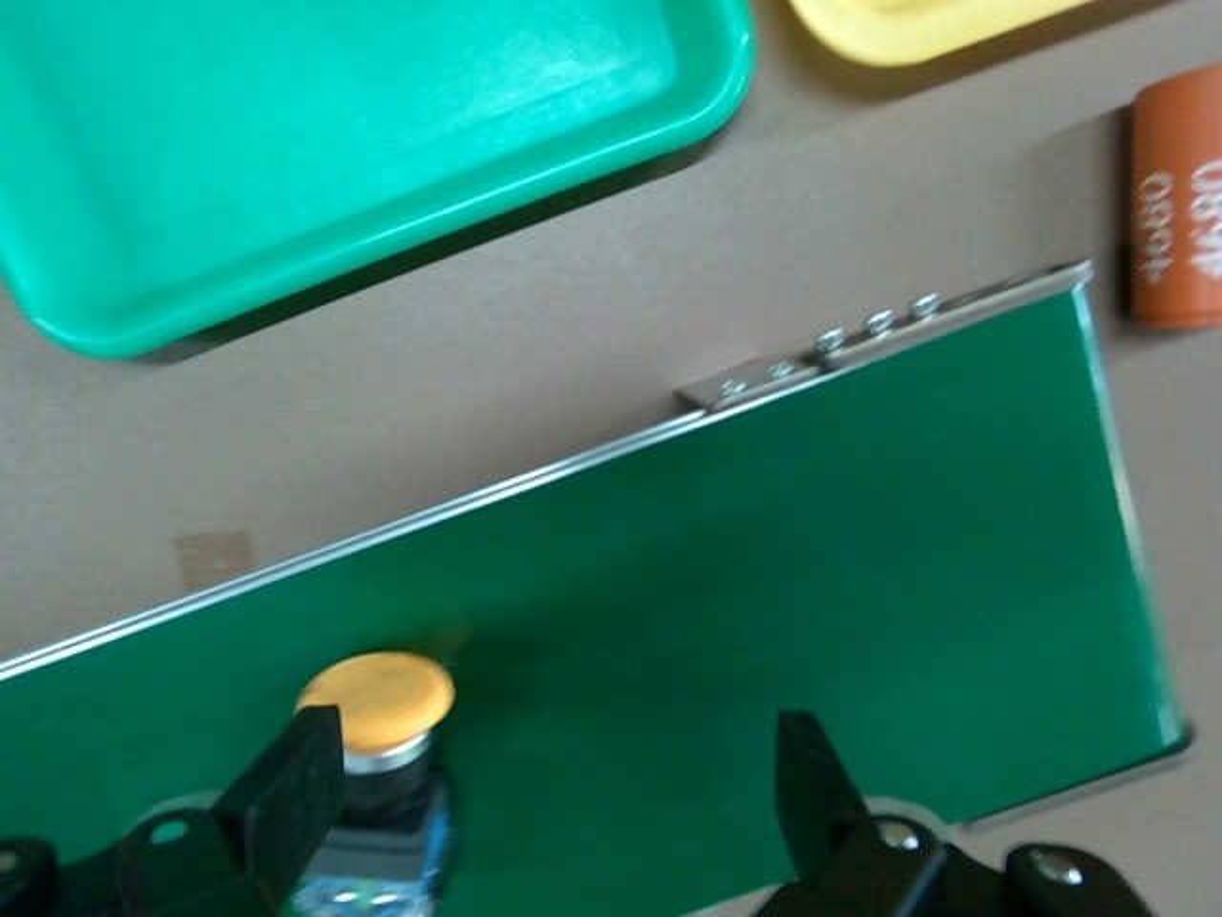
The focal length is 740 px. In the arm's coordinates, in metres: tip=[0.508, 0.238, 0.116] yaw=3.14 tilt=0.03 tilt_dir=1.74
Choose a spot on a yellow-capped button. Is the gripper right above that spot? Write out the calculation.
Yellow-capped button: at (392, 696)
Spot straight below the gripper: (576, 640)
Gap right in the image ≈ -0.048 m
Gap up in the image ≈ -0.006 m
Image right, in the arm's axes = (cos(yaw), sin(yaw)) = (cos(3.14), sin(3.14)) = (-1.000, 0.002)
Image up, in the arm's axes = (-sin(yaw), cos(yaw)) = (-0.002, -1.000)
Move = gap right × image right + gap up × image up = -0.048 × (-1.000, 0.002) + (-0.006) × (-0.002, -1.000) = (0.048, 0.006) m
Goal = tip + move = (0.508, 0.238) + (0.048, 0.006) = (0.556, 0.244) m
Length of the move = √(0.048² + 0.006²) = 0.048 m
Lined up (within 0.02 m)? 0.048 ≥ 0.02, so no
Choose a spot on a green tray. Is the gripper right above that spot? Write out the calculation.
Green tray: at (210, 157)
Spot straight below the gripper: (576, 640)
Gap right in the image ≈ -0.126 m
Gap up in the image ≈ 0.152 m
Image right, in the arm's axes = (cos(yaw), sin(yaw)) = (cos(3.14), sin(3.14)) = (-1.000, 0.002)
Image up, in the arm's axes = (-sin(yaw), cos(yaw)) = (-0.002, -1.000)
Move = gap right × image right + gap up × image up = -0.126 × (-1.000, 0.002) + 0.152 × (-0.002, -1.000) = (0.126, -0.152) m
Goal = tip + move = (0.508, 0.238) + (0.126, -0.152) = (0.634, 0.086) m
Length of the move = √(0.126² + (-0.152)²) = 0.197 m
Lined up (within 0.02 m)? 0.197 ≥ 0.02, so no
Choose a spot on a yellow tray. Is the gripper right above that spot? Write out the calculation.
Yellow tray: at (881, 33)
Spot straight below the gripper: (576, 640)
Gap right in the image ≈ 0.097 m
Gap up in the image ≈ 0.180 m
Image right, in the arm's axes = (cos(yaw), sin(yaw)) = (cos(3.14), sin(3.14)) = (-1.000, 0.002)
Image up, in the arm's axes = (-sin(yaw), cos(yaw)) = (-0.002, -1.000)
Move = gap right × image right + gap up × image up = 0.097 × (-1.000, 0.002) + 0.180 × (-0.002, -1.000) = (-0.097, -0.180) m
Goal = tip + move = (0.508, 0.238) + (-0.097, -0.180) = (0.411, 0.058) m
Length of the move = √((-0.097)² + (-0.180)²) = 0.204 m
Lined up (within 0.02 m)? 0.204 ≥ 0.02, so no
